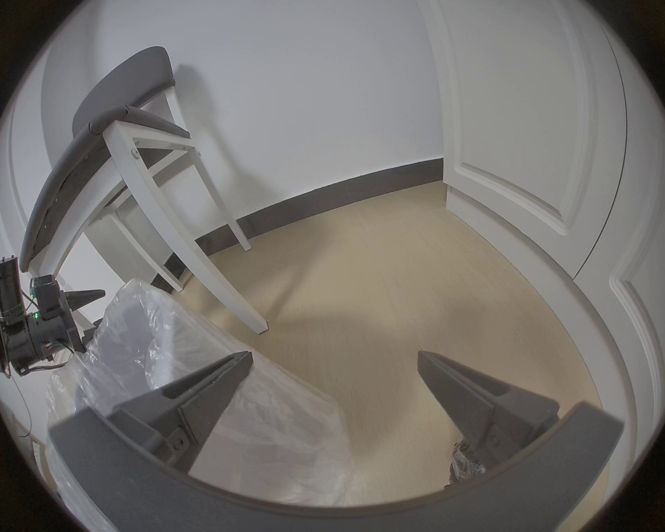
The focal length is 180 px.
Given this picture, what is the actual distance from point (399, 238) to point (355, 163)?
0.322 m

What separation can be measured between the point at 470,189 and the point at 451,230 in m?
0.116

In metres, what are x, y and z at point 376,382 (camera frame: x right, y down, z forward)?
(0.063, 0.170, 0.231)

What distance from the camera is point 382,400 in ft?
0.690

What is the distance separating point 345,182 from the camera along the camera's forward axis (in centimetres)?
60.4

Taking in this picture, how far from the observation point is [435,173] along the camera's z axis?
607 millimetres

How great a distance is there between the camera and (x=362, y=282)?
376mm

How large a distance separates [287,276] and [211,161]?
47.4 centimetres

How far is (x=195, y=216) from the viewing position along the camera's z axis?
1.904 ft

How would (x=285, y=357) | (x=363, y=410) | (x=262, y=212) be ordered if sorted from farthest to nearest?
1. (x=262, y=212)
2. (x=285, y=357)
3. (x=363, y=410)

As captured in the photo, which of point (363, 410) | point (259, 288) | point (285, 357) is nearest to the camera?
point (363, 410)

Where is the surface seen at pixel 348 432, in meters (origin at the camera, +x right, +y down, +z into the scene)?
(0.021, 0.225, 0.190)

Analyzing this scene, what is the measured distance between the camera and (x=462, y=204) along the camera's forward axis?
1.321 ft

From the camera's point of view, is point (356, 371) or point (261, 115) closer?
point (356, 371)

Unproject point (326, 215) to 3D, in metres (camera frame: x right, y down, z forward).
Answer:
(-0.024, -0.186, 0.637)

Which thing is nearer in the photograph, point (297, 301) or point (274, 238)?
point (297, 301)

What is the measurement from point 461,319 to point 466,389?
0.879 feet

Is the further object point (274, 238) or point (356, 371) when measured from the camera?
point (274, 238)

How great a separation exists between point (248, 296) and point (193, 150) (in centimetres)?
43.7

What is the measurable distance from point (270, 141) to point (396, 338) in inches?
24.78

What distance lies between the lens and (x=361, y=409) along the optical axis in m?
0.209

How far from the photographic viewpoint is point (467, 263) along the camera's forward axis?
330mm

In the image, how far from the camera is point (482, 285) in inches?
11.20
